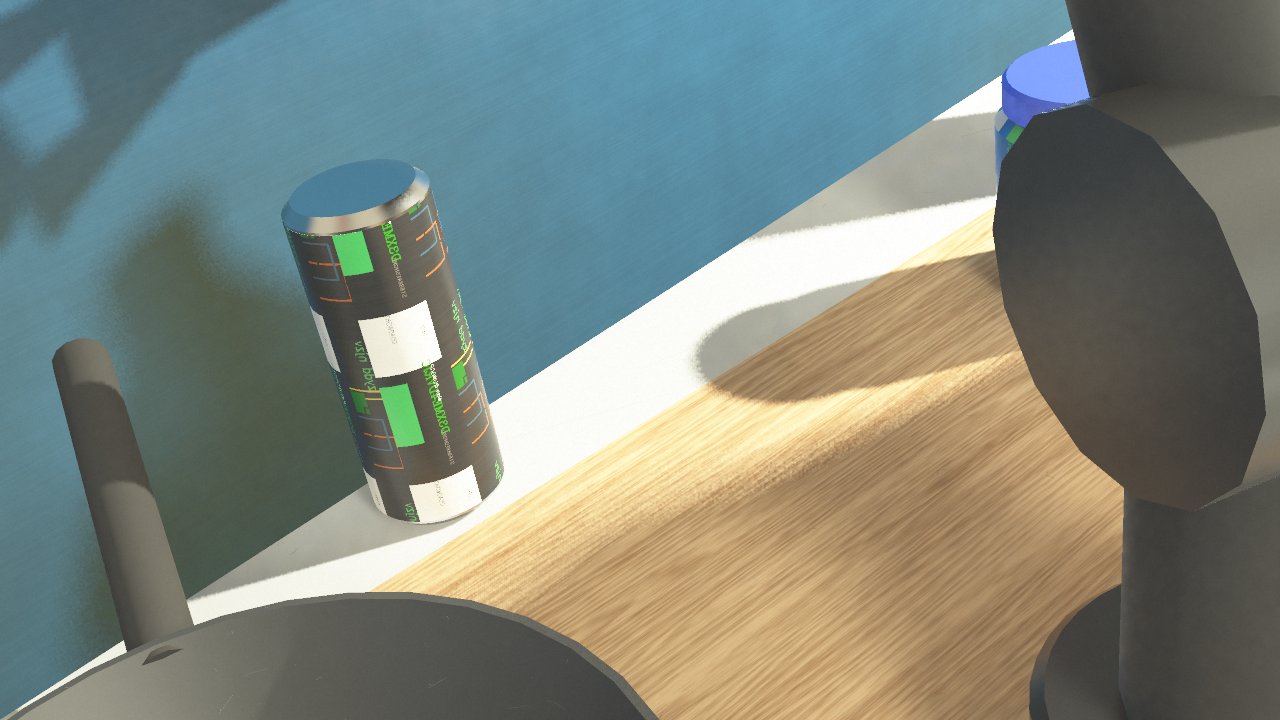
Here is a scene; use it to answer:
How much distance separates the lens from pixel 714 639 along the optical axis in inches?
18.34

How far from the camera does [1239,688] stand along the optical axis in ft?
1.063

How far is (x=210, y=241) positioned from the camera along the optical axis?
78.0cm

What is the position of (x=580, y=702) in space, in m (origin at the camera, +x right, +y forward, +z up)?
(-0.017, 0.405, -0.098)

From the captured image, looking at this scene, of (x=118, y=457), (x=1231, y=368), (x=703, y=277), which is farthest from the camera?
(x=703, y=277)

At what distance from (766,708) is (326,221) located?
0.215 m

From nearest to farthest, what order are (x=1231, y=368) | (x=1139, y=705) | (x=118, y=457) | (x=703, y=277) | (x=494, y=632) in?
(x=1231, y=368)
(x=1139, y=705)
(x=494, y=632)
(x=118, y=457)
(x=703, y=277)

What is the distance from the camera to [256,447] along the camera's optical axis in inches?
33.09

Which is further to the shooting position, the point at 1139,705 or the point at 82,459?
the point at 82,459

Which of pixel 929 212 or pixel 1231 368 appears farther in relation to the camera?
pixel 929 212

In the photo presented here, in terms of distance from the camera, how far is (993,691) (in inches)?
16.85

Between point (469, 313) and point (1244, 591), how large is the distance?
67.1 centimetres

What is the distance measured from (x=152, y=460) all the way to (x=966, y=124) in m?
0.491

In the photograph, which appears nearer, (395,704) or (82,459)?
(395,704)

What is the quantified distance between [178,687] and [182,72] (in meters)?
0.404

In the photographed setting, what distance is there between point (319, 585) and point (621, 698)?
175 millimetres

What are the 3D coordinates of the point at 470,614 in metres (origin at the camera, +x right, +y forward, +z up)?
(-0.052, 0.431, -0.078)

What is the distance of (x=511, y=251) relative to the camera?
0.938m

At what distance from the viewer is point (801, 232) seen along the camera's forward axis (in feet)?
2.286

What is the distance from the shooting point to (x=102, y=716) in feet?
1.417

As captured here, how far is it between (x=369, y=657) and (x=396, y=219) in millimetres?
145

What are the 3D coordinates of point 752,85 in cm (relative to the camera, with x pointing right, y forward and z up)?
(8.5, 106.0, 20.7)

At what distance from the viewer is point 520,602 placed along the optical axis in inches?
19.56
